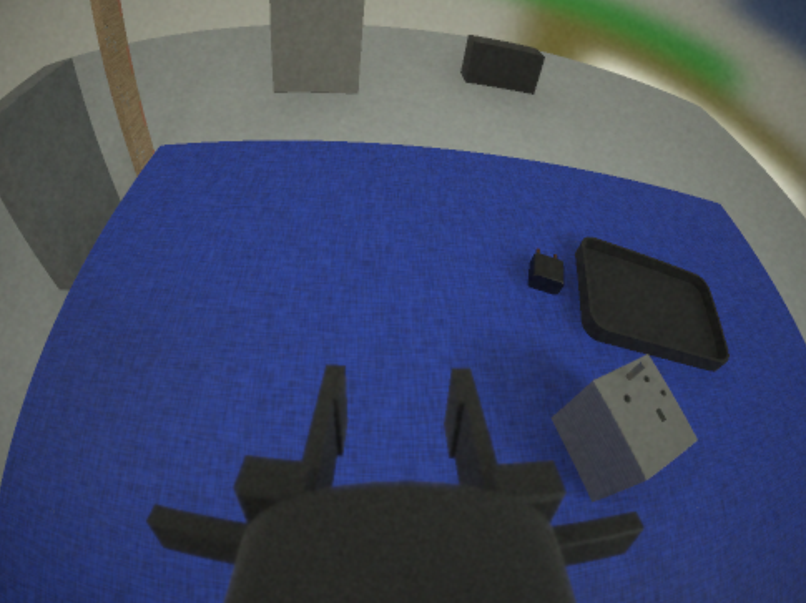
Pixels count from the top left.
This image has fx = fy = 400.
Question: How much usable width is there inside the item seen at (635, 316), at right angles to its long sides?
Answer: 11.8 centimetres.

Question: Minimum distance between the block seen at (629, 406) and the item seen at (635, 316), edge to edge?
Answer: 5.2 centimetres.

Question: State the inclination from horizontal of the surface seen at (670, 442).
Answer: 0 deg.

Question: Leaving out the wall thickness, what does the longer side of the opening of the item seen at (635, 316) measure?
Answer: 17.8 centimetres.

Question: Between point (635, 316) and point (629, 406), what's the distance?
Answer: 16.5 centimetres.

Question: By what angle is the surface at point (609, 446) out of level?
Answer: 90 deg.

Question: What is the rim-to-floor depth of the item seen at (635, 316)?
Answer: 1.4 centimetres.

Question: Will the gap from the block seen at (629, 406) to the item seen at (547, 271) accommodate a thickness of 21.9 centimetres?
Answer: No.

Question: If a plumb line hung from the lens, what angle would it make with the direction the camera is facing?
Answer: 38 deg.

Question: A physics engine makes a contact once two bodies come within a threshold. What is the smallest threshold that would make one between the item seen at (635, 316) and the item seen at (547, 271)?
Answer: 2.3 centimetres.

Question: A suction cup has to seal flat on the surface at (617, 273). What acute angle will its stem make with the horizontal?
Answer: 90 deg.

